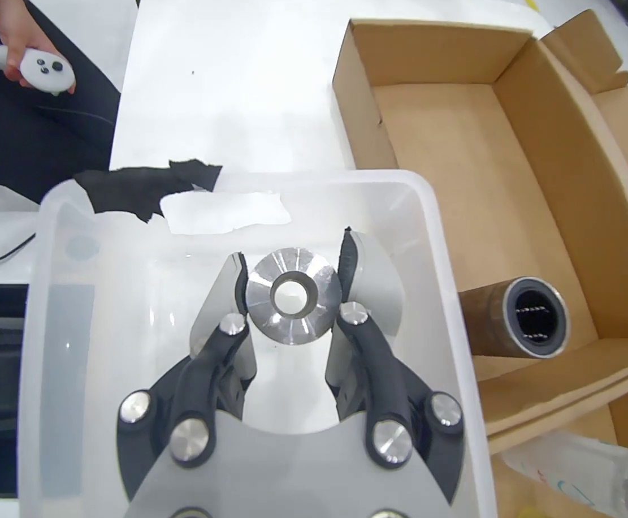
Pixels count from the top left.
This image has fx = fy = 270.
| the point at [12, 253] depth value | 39.3 cm |
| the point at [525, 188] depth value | 28.2 cm |
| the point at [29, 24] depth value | 33.5 cm |
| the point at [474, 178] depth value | 27.4 cm |
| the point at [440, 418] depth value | 6.8 cm |
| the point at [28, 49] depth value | 33.7 cm |
